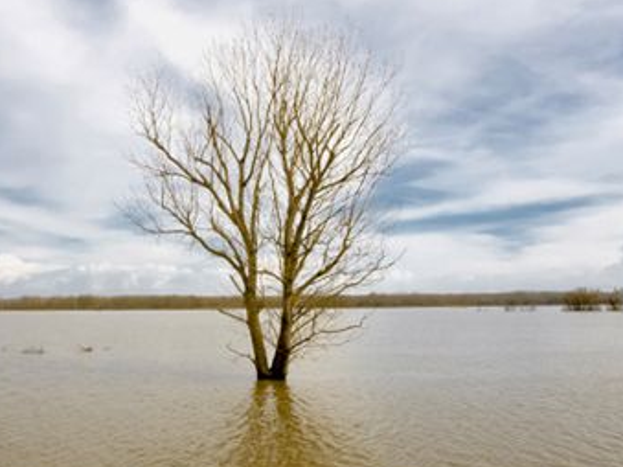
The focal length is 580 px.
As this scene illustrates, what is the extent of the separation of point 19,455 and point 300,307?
28.4 feet

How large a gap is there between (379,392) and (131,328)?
37335mm

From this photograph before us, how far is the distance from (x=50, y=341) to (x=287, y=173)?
25.3 meters

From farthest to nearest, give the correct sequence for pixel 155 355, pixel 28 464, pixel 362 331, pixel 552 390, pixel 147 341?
pixel 362 331 → pixel 147 341 → pixel 155 355 → pixel 552 390 → pixel 28 464

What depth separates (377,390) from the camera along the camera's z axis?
1726cm

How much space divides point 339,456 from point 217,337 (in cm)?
2873

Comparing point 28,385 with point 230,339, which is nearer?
point 28,385

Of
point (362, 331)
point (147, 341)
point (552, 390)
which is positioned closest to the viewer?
point (552, 390)

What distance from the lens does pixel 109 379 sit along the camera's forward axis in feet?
63.7

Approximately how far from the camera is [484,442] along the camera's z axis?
11.2 m

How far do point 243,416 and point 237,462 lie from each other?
3761 mm

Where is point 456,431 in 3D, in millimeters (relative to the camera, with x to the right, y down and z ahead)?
(2891, 3935, 12121)

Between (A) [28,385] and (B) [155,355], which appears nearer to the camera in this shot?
(A) [28,385]

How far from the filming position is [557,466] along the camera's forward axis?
9698 millimetres

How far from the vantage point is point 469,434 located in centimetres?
1181

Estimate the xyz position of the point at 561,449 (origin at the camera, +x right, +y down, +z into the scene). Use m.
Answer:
(4.39, 3.78, 10.74)

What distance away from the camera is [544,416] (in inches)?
533

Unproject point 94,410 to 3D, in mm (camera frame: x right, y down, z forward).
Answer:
(-5234, 4245, 14277)

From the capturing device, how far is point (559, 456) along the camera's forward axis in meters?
10.3

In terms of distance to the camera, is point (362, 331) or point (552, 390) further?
point (362, 331)

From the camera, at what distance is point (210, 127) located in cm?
1726

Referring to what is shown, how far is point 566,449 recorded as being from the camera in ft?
35.2

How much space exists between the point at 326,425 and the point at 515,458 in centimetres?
408
